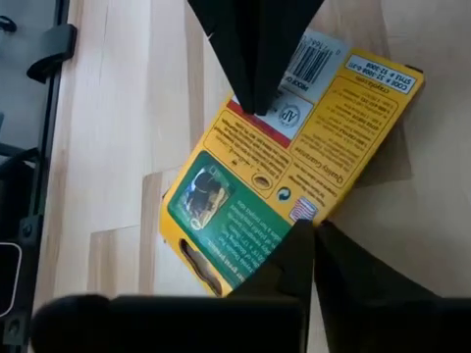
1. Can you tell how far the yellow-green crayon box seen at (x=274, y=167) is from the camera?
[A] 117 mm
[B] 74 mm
[A]
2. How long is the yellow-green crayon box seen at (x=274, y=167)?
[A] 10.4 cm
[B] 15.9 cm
[A]
